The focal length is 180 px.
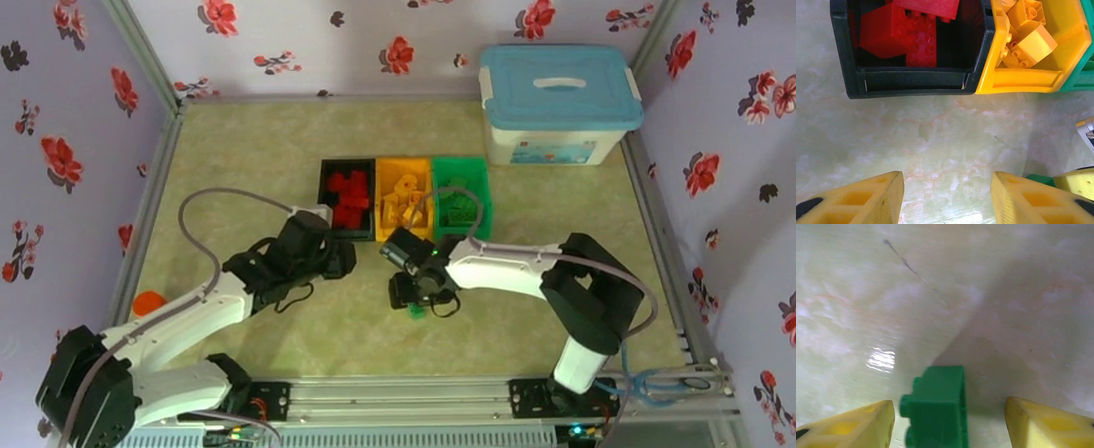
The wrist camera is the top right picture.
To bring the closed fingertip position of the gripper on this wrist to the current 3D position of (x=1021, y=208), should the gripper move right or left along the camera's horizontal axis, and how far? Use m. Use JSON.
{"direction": "right", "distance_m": 0.023}

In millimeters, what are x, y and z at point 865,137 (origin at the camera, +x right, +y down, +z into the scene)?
(-77, 25, 176)

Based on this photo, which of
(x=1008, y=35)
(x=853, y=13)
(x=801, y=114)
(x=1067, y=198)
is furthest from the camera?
(x=1008, y=35)

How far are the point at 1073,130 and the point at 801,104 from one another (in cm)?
34.2

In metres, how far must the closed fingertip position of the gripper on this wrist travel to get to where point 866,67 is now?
0.10

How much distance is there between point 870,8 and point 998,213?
221mm

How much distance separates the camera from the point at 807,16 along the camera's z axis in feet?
0.59

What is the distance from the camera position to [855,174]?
168mm

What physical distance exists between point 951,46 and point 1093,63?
0.707ft

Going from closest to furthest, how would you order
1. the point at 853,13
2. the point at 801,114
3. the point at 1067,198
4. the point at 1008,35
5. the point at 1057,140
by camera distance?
the point at 1067,198 < the point at 853,13 < the point at 801,114 < the point at 1008,35 < the point at 1057,140

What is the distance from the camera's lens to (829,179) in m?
0.16

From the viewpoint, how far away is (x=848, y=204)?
0.07 metres

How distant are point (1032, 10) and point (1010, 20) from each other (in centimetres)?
2.8

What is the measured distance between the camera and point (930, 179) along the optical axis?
0.19m

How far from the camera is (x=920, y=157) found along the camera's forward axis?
19.1cm

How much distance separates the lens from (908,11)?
7.09 inches

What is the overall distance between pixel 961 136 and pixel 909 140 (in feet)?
0.19

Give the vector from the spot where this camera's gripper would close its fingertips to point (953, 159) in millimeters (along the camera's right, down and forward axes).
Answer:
(8, 22, 107)

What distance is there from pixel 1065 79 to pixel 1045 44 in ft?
0.17

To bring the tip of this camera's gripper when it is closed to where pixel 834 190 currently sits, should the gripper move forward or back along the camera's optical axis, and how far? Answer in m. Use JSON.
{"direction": "back", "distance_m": 0.025}

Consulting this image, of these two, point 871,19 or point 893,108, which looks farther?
point 893,108

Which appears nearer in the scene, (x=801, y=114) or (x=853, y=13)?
(x=853, y=13)

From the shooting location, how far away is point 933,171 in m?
0.19

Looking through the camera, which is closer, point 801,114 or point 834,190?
point 834,190

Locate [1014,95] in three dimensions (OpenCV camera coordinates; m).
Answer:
(0.094, -0.022, 0.247)

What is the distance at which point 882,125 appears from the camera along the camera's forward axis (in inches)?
7.25

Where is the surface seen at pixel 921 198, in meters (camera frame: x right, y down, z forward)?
(-0.023, 0.087, 0.183)
